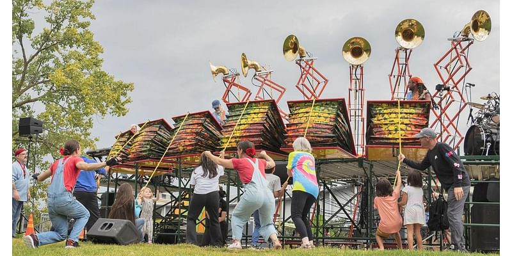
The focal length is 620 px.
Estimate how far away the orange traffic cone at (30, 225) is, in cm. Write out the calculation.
Opposite edges: (31, 213), (29, 235)
Physical size ≈ 38.7 cm
Size in pixels = √((31 − 29)² + (235 − 213)²) = 22 px
Depth = focal length × physical size ÷ size in pixels = 620 × 38.7 ÷ 22 = 1090.6 cm
